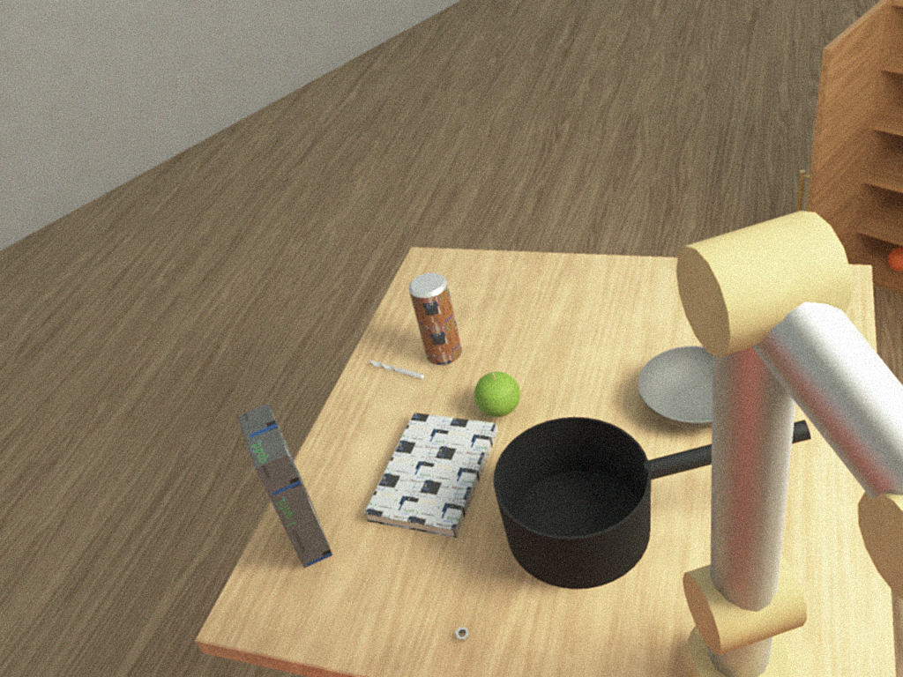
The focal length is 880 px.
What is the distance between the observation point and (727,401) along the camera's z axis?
0.597 meters

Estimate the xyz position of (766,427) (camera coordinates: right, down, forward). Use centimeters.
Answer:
(21.5, 6.0, 59.7)

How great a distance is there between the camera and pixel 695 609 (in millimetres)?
785

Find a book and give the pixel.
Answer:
[432, 474]

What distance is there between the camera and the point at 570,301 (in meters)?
1.320

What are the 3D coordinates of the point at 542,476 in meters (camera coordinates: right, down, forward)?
(0.111, 0.168, 1.065)

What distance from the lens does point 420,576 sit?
0.999 metres

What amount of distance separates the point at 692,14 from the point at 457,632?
331.2cm

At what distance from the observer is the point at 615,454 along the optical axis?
102.1cm

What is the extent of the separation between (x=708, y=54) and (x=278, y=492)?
2929 millimetres

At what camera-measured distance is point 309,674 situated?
956 millimetres

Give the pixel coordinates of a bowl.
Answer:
(679, 386)

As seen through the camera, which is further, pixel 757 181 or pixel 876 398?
pixel 757 181

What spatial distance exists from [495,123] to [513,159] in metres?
0.280

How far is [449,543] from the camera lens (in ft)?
3.370

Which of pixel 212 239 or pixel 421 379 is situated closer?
pixel 421 379

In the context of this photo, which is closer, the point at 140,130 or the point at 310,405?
the point at 310,405

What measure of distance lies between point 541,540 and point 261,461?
304 mm

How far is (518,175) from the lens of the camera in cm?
290.6
